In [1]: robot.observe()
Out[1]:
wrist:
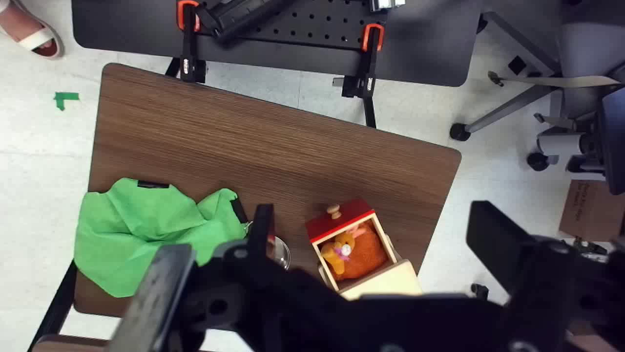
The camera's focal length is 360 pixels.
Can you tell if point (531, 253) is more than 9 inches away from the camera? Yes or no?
No
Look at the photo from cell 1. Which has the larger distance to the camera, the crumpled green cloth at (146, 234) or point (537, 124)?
Point (537, 124)
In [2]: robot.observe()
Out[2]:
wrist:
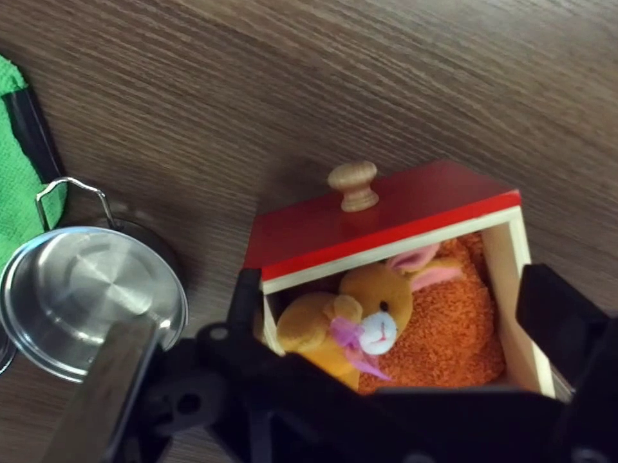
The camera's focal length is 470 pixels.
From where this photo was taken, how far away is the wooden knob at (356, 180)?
8.5 inches
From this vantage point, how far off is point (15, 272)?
10.2 inches
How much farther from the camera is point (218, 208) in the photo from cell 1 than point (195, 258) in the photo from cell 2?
12.9 inches
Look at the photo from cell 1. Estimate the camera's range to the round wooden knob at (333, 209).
25.1 inches
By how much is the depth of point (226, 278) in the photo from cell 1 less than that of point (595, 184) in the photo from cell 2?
6.7 inches
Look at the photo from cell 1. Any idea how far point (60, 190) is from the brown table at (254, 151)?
38.1 inches
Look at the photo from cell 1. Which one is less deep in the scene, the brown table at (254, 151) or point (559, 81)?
The brown table at (254, 151)
